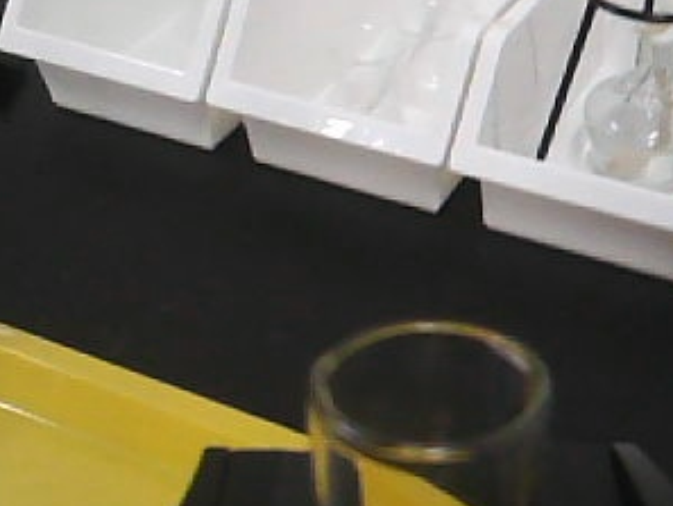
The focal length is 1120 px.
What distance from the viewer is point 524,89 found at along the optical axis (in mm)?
625

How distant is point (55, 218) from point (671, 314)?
1.174ft

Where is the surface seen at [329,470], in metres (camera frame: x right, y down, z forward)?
(-0.001, 0.020, 0.102)

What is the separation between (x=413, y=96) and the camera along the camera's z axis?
0.75 metres

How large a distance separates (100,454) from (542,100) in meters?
0.31

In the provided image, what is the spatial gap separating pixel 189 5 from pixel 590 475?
2.570 feet

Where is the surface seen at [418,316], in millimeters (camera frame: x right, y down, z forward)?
(43, 34, 588)

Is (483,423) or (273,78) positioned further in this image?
(273,78)

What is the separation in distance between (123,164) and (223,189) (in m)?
0.07

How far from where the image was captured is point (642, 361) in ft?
1.81

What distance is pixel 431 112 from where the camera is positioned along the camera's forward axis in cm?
73.6

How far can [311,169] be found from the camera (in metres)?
0.68

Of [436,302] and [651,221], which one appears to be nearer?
[651,221]

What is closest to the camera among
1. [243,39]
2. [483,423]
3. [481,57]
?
[483,423]

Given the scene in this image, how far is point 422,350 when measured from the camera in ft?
0.37

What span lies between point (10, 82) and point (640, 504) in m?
0.45

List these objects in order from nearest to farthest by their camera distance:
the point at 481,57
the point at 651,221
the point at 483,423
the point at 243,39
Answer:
the point at 483,423 < the point at 651,221 < the point at 481,57 < the point at 243,39

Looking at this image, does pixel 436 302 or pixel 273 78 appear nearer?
pixel 436 302

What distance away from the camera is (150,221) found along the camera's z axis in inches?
26.24

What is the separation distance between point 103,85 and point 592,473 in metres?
0.65

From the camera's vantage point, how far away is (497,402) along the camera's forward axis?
0.10 metres

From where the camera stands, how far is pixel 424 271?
0.62m

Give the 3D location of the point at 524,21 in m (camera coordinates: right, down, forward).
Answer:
(0.103, -0.127, 0.607)
